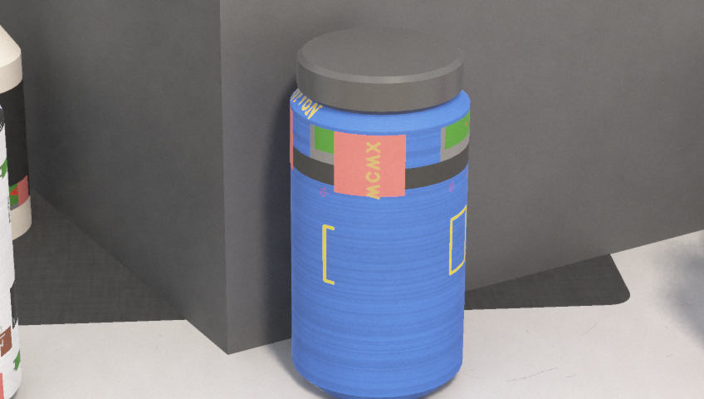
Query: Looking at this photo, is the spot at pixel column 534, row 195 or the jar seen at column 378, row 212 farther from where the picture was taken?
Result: the spot at pixel column 534, row 195
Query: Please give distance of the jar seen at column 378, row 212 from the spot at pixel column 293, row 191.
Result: 42 mm
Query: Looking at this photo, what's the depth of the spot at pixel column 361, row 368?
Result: 759 mm
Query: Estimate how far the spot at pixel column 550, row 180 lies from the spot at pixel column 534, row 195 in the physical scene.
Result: 10 mm
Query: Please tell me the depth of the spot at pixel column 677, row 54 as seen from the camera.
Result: 886 mm
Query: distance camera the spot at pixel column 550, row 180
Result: 871 mm
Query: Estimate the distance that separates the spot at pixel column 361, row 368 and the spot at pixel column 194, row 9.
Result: 157 mm
